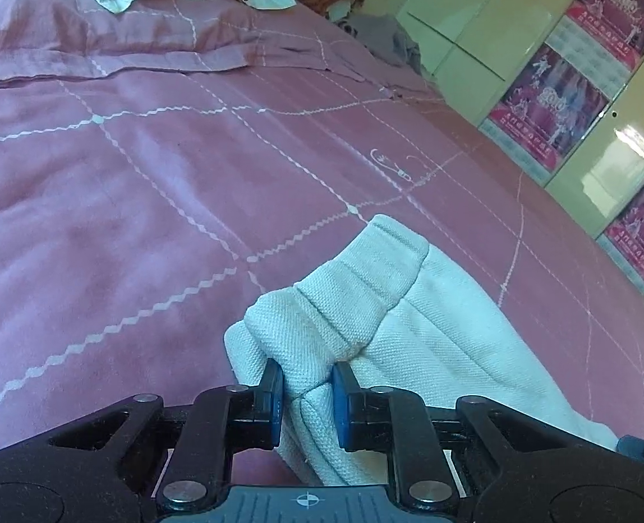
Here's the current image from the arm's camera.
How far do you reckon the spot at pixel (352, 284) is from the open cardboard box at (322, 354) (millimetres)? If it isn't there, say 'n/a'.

n/a

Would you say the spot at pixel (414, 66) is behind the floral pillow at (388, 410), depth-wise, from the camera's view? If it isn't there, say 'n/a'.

n/a

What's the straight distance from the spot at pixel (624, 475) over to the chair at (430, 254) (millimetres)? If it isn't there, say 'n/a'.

n/a

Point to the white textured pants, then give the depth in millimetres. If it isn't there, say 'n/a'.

(421, 331), 194 millimeters

